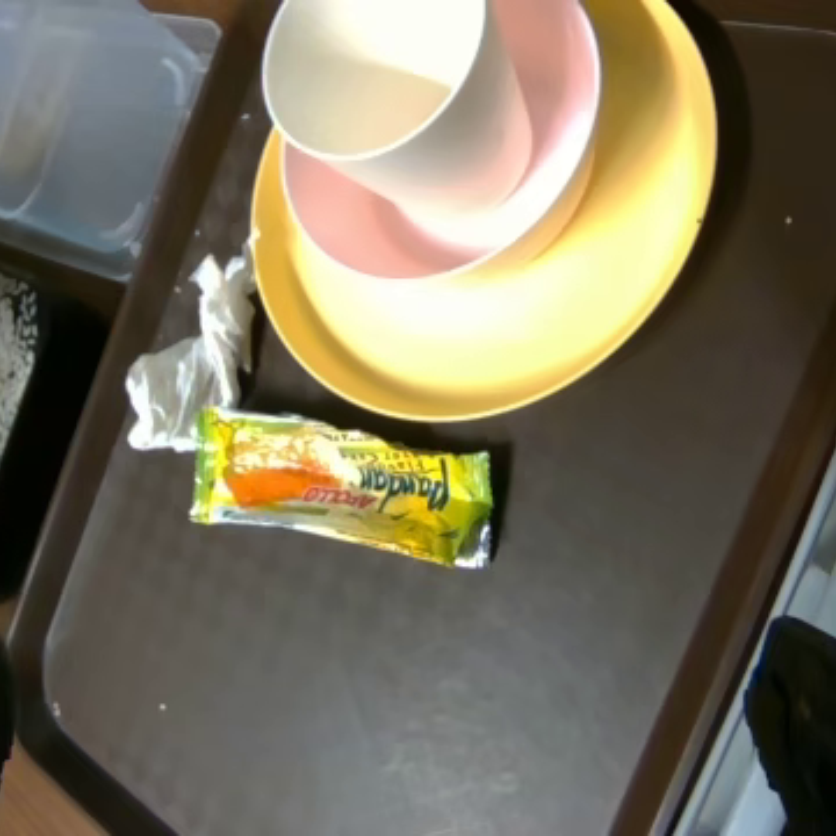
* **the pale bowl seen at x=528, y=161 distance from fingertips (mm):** 206
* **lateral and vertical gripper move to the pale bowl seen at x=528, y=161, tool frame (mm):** 52 right, 44 up
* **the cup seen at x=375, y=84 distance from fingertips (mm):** 193
